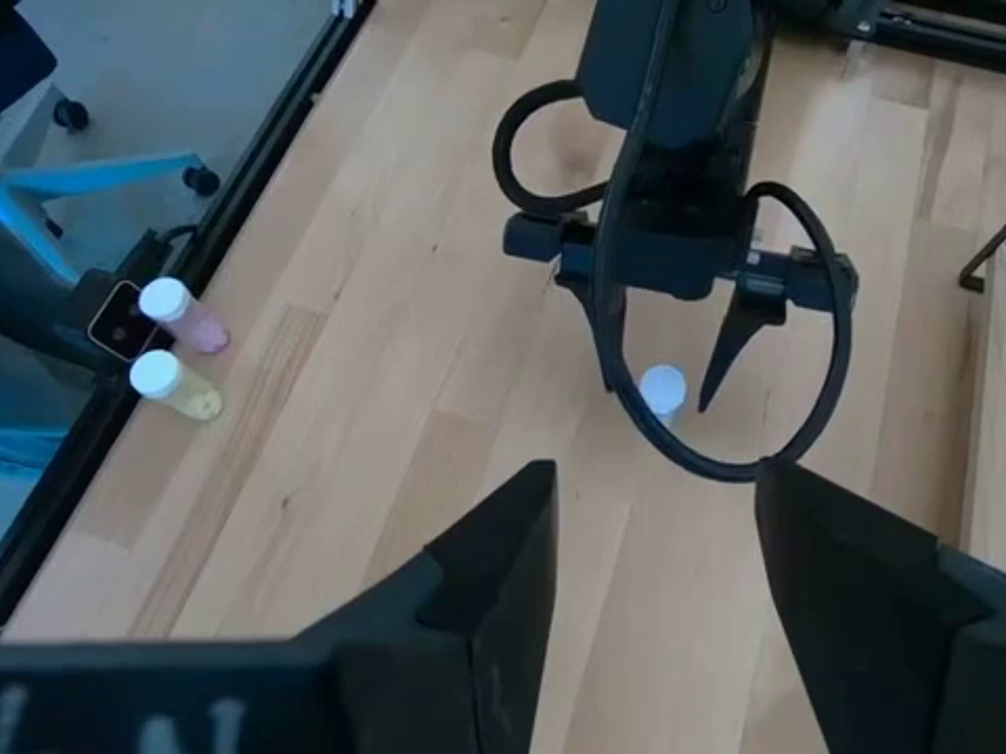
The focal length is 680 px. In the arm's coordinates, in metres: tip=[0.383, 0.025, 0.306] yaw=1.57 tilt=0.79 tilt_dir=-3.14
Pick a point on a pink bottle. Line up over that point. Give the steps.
Pink bottle: pixel (168, 302)
Where the gripper would land: (613, 624)
Gap right in the picture: about -0.269 m
Gap up in the picture: about 0.174 m
Picture right, in the arm's axes = (cos(yaw), sin(yaw)) = (cos(1.57), sin(1.57)) = (0.001, 1.000)
Picture up, in the arm's axes = (-sin(yaw), cos(yaw)) = (-1.000, 0.001)
Move = gap right * picture right + gap up * picture up = -0.269 * (0.001, 1.000) + 0.174 * (-1.000, 0.001) = (-0.174, -0.269) m
New position = tip + move = (0.383, 0.025) + (-0.174, -0.269) = (0.209, -0.244) m
Length of the move = sqrt((-0.174)^2 + (-0.269)^2) = 0.320 m
Lined up already (within 0.02 m)? 0.320 >= 0.02, so no
